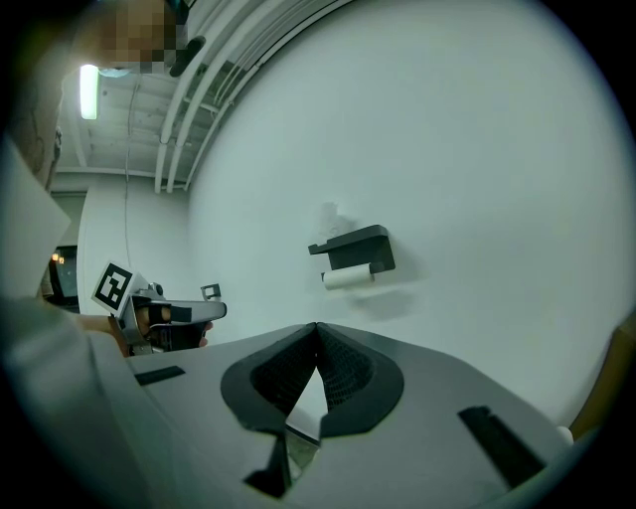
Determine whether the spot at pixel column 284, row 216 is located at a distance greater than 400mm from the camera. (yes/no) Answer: yes
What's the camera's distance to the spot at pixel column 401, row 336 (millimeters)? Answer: 311
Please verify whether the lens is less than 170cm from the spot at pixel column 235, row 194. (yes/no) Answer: yes
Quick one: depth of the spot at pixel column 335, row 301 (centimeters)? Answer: 41.9
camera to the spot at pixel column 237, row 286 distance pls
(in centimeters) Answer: 78.1
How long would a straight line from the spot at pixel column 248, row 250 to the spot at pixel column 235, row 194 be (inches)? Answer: 14.2
